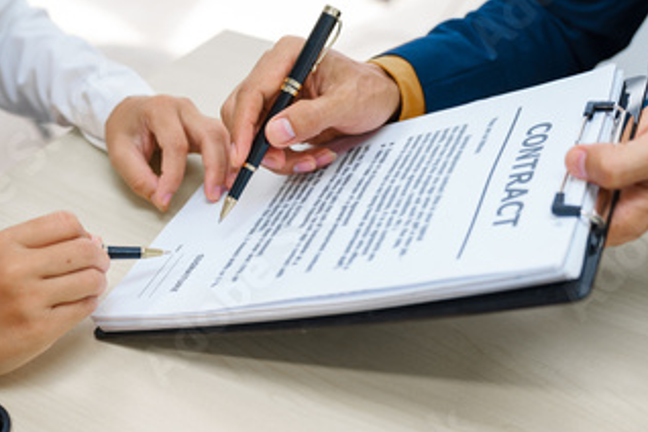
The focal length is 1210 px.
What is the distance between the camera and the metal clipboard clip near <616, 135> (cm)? 63.5
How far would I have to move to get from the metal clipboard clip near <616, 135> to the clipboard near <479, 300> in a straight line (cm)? 13.2
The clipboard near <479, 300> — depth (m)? 0.576
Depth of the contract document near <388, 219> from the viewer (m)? 0.639
